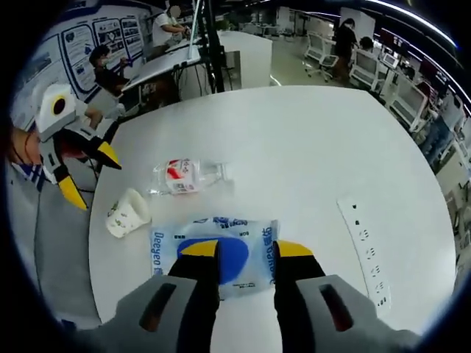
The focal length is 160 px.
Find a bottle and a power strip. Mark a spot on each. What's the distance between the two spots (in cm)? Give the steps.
Bottle: pixel (175, 176), depth ≈ 23.5 cm
Power strip: pixel (350, 205), depth ≈ 24.6 cm
Offset in the image plane ≈ 32.4 cm
Depth offset = 24.6 − 23.5 = 1.1 cm
Distance = √(offset in the image plane² + depth offset²) = √(32.4² + 1.1²) = 32.4 cm
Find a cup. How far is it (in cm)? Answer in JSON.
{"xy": [129, 213], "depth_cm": 19.5}
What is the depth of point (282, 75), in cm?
232.4
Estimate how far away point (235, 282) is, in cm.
18.1
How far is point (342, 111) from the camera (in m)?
0.425
